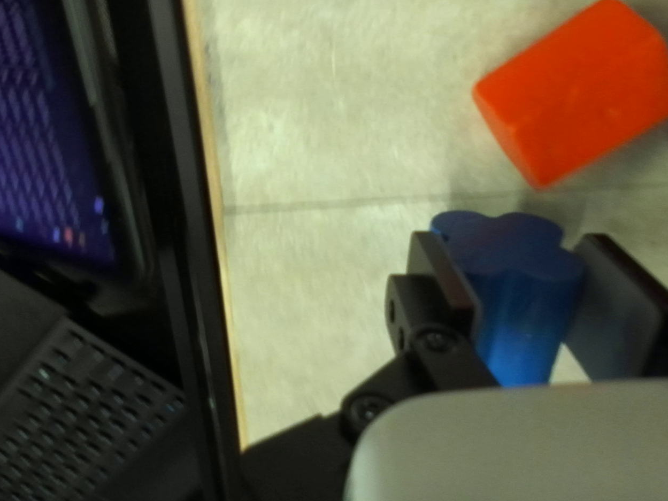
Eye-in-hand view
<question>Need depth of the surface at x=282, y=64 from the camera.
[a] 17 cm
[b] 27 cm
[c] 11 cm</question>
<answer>a</answer>
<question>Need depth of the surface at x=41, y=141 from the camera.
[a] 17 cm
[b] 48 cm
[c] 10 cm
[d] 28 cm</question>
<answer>a</answer>
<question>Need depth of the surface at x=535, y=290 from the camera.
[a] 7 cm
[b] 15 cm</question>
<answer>b</answer>
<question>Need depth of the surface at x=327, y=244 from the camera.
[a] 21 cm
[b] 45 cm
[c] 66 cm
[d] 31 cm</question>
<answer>a</answer>
